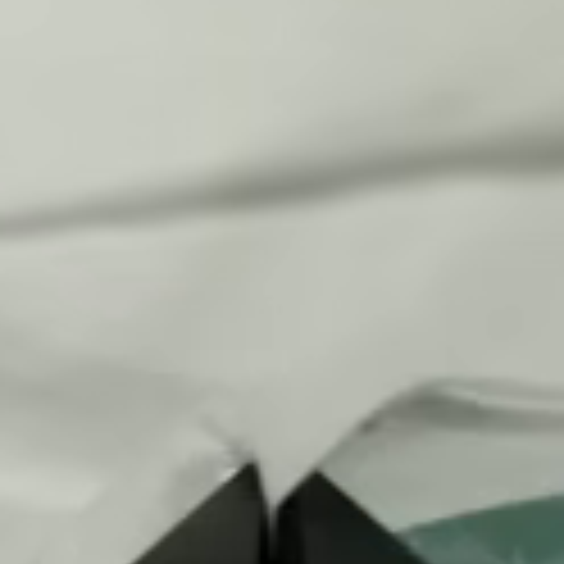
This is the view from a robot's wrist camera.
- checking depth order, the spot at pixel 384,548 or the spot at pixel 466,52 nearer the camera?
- The spot at pixel 384,548, it seems.
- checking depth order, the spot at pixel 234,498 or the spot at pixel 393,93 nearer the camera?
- The spot at pixel 234,498, it seems.
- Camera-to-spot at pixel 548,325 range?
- The depth is 26.5 cm.
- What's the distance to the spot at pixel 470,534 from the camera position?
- Maybe 27.9 cm.
